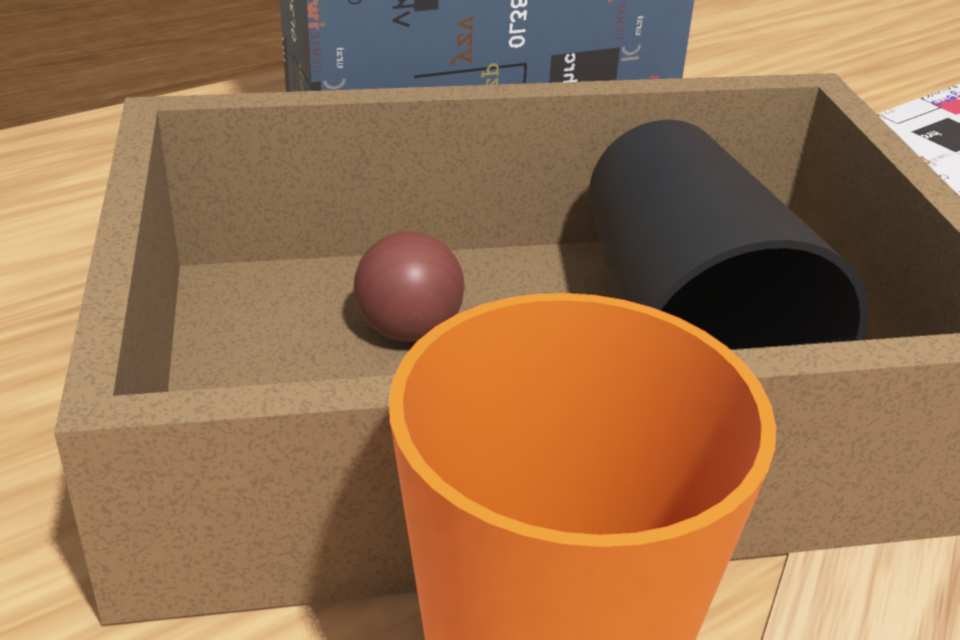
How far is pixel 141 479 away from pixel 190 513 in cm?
1.8

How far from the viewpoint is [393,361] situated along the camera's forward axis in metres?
0.428

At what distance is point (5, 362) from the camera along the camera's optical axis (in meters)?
0.427

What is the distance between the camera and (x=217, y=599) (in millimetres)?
329

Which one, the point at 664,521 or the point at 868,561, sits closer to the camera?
the point at 664,521

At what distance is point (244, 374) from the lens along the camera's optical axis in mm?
419

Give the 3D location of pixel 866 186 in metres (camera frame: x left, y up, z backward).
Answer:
(-0.153, 0.053, -0.441)

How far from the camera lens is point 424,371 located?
0.257m

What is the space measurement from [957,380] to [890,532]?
6.3cm

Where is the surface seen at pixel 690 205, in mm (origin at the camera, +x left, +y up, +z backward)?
(-72, 39, -383)

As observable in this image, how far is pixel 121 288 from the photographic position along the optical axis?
0.336 meters

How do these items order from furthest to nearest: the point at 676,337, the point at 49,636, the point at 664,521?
the point at 49,636
the point at 664,521
the point at 676,337

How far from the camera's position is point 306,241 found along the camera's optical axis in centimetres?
47.9

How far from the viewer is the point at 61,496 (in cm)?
37.1

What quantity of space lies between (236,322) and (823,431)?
23.2cm

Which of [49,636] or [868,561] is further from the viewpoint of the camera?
[868,561]

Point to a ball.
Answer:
(408, 285)

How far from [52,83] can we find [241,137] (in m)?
2.573
